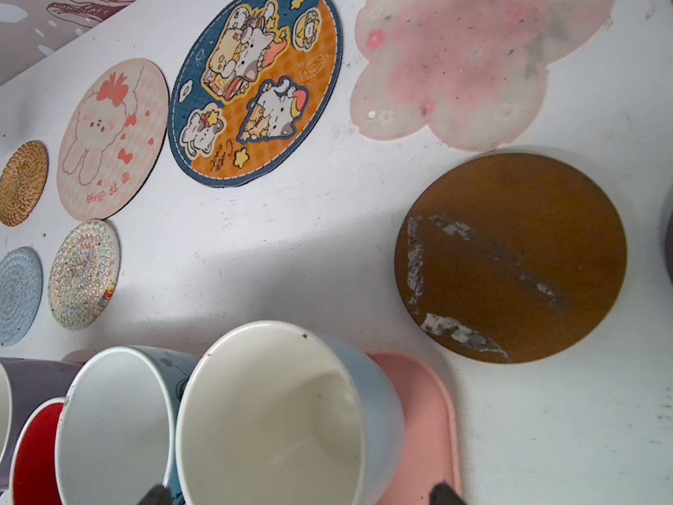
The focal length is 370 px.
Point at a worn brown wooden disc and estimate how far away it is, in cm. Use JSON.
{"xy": [510, 251], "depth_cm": 20.0}
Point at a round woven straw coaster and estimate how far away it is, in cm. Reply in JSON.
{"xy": [85, 269], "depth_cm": 37.8}
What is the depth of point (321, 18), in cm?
30.2
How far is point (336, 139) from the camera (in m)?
0.277
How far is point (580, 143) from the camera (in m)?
0.204
